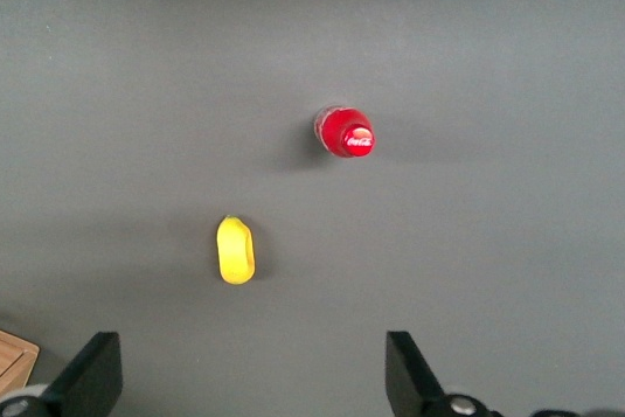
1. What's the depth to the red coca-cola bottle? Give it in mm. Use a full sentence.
The red coca-cola bottle has a depth from the camera of 450 millimeters.
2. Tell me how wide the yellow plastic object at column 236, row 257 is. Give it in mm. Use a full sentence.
Measured across, the yellow plastic object at column 236, row 257 comes to 41 millimeters.
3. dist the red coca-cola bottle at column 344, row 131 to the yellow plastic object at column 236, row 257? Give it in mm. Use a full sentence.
Going straight from the red coca-cola bottle at column 344, row 131 to the yellow plastic object at column 236, row 257 covers 205 millimeters.
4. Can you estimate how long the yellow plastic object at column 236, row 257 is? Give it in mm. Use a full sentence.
A ruler laid along the yellow plastic object at column 236, row 257 would read about 83 millimeters.
